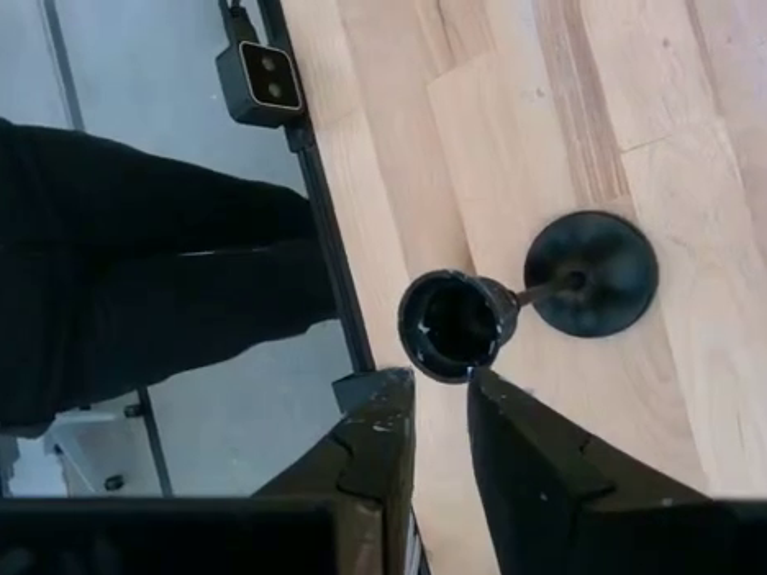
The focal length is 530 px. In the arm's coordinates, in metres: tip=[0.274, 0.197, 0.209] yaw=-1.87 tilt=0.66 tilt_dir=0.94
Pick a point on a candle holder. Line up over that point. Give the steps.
Candle holder: at (592, 272)
Where the gripper would land: (643, 286)
Gap right in the image ≈ -0.025 m
Gap up in the image ≈ 0.006 m
Image right, in the arm's axes = (cos(yaw), sin(yaw)) = (cos(-1.87), sin(-1.87)) = (-0.295, -0.956)
Image up, in the arm's axes = (-sin(yaw), cos(yaw)) = (0.956, -0.295)
Move = gap right × image right + gap up × image up = -0.025 × (-0.295, -0.956) + 0.006 × (0.956, -0.295) = (0.013, 0.022) m
Target = tip + move = (0.274, 0.197) + (0.013, 0.022) = (0.287, 0.219) m
Distance to move = √(0.013² + 0.022²) = 0.026 m
Lined up to begin with (within 0.02 m)? 0.026 ≥ 0.02, so no
